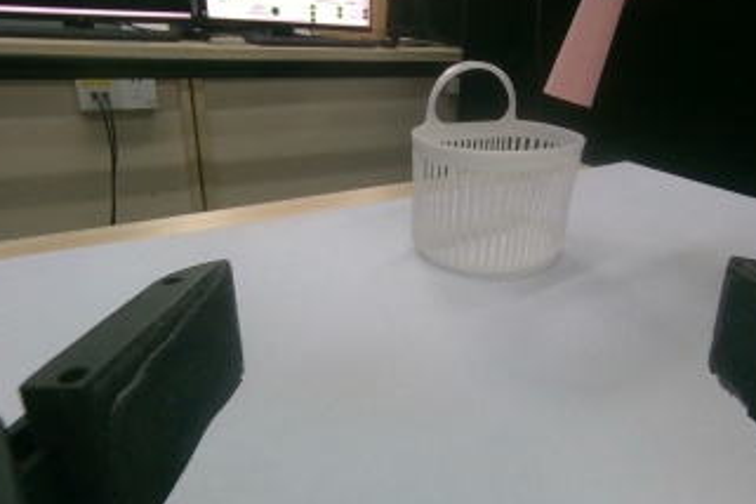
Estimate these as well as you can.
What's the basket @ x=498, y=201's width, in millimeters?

122

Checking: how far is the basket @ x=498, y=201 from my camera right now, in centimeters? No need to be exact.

34

